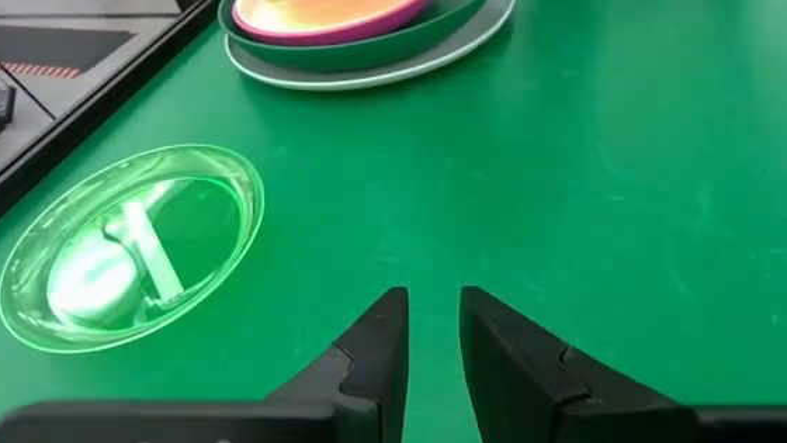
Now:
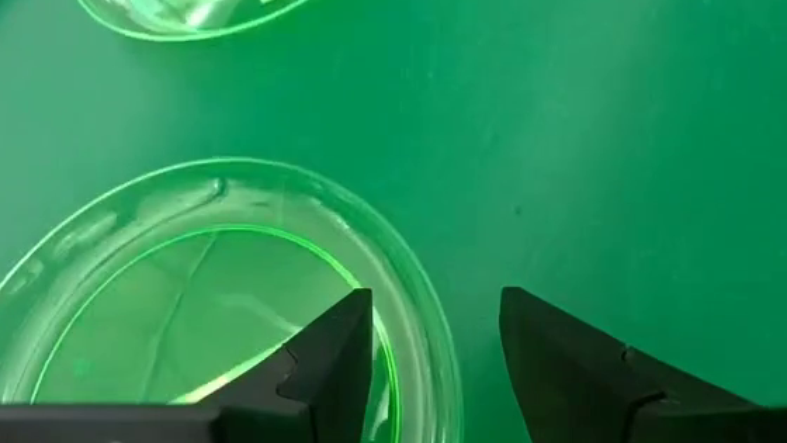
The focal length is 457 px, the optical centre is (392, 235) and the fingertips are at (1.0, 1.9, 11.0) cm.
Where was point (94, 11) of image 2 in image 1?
[23, 336]
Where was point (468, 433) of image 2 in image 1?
out of view
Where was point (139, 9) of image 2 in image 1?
[64, 325]
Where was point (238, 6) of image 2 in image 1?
[146, 310]
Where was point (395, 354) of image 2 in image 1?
out of view
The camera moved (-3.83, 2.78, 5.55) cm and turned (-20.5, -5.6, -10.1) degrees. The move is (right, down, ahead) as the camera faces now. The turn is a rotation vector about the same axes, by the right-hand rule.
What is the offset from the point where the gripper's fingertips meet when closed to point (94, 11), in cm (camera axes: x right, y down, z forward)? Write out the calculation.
Same point in image 1: (23, 336)
Lens distortion: small
Corrected for the turn = (23, 336) rotated by (20.5, 5.6, 10.1) degrees = (91, 111)
Disparity in y = 111 - 11 = 100 px
Pixels from centre = 111 - 235 = -124 px
Depth = (focal length * move down - pixels from centre * move ahead) / disparity = (457 * 2.78 - (-124) * 5.55) / 100 = (1270.46 - (-688.2)) / 100 = 1958.66 / 100 = 19.6 cm
Right of the camera ≈ -12.9 cm
Down from the camera ≈ -9.7 cm
From the fingertips = (right, down, depth) - fingertips = (-12.9, -9.7, 19.6) - (1.0, 1.9, 11.0) = (-13.9, -11.6, 8.6) cm
Between the fingers? no
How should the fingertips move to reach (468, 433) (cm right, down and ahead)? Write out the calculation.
Same point in image 1: out of view, so can't triangulate
Depth ≈ 11.9 cm
Right of the camera = (x - centre x) * depth / focal length = (468 - 392) * 11.9 / 457 = 2.0 cm
Down from the camera = (y - centre y) * depth / focal length = (433 - 235) * 11.9 / 457 = 5.2 cm
From the fingertips = (right, down, depth) - fingertips = (2.0, 5.2, 11.9) - (1.0, 1.9, 11.0) = (1.0, 3.3, 0.9) cm
Between the fingers? no
